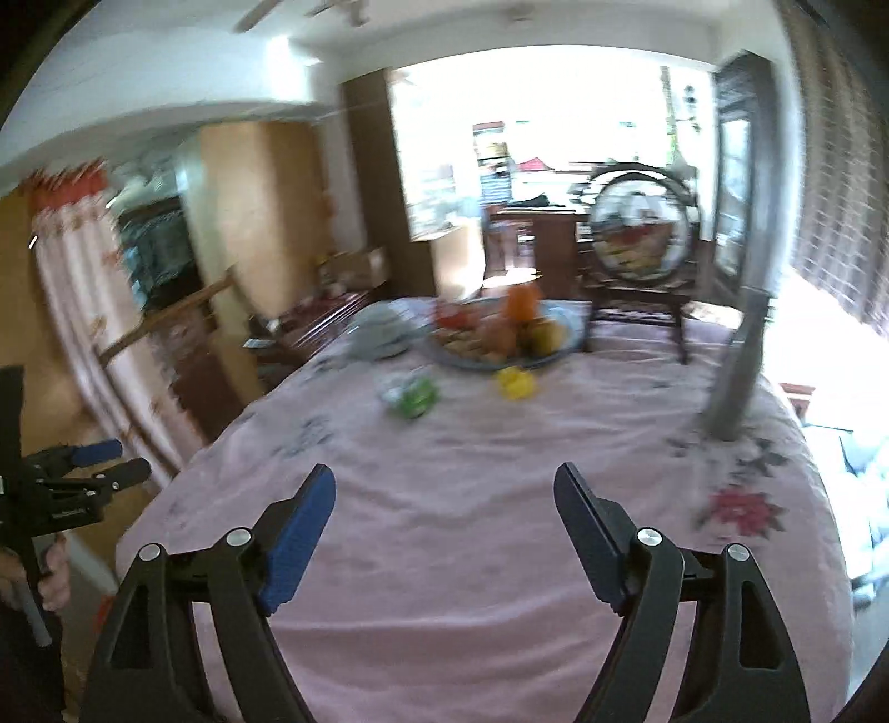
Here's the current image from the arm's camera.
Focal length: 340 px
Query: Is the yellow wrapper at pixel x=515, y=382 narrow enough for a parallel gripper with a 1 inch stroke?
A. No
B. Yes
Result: A
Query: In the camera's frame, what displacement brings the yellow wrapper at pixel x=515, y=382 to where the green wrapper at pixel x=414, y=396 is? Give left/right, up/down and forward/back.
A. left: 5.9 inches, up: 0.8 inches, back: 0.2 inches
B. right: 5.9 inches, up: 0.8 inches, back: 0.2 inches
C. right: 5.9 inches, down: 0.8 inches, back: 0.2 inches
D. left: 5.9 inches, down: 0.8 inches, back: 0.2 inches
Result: D
